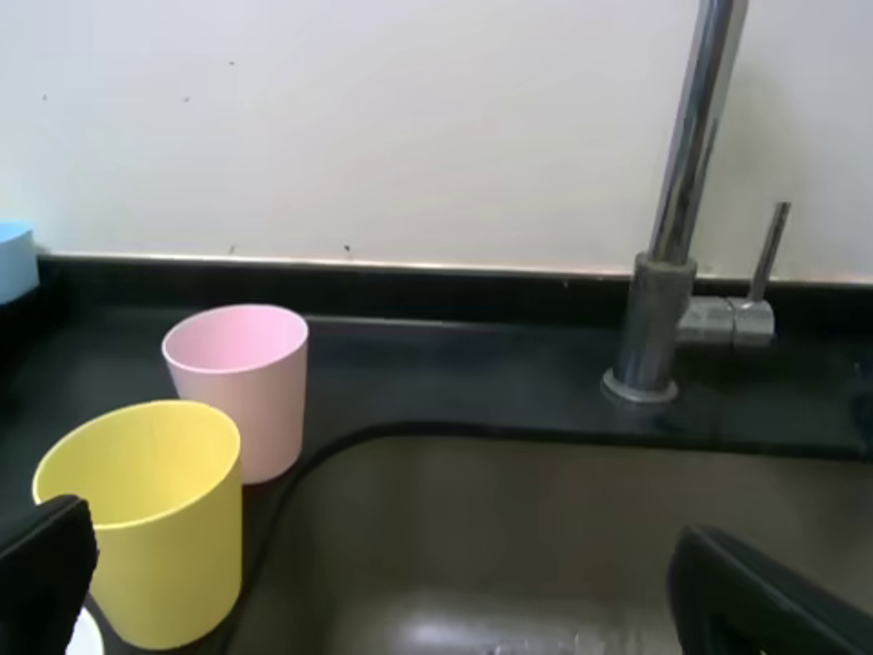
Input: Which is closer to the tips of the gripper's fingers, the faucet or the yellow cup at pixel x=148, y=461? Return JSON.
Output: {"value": "yellow cup"}
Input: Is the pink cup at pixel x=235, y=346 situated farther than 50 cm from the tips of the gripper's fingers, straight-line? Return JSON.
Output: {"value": false}
